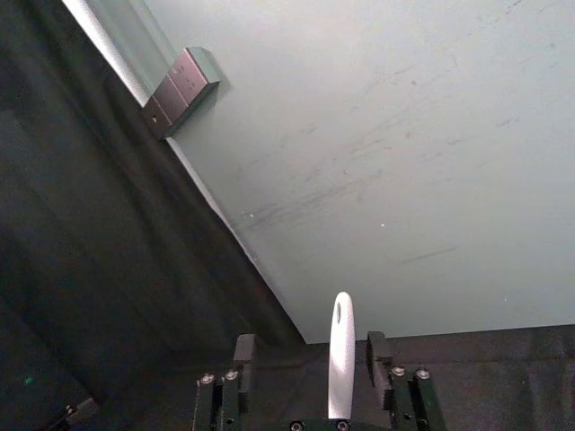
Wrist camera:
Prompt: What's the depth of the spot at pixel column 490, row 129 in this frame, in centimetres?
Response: Roughly 53.2 cm from the viewpoint.

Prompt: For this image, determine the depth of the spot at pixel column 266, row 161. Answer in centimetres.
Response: 79.9 cm from the camera.

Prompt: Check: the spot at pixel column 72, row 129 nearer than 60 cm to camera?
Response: No

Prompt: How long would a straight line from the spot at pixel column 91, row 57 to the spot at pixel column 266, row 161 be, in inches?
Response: Estimated: 20.9 in.

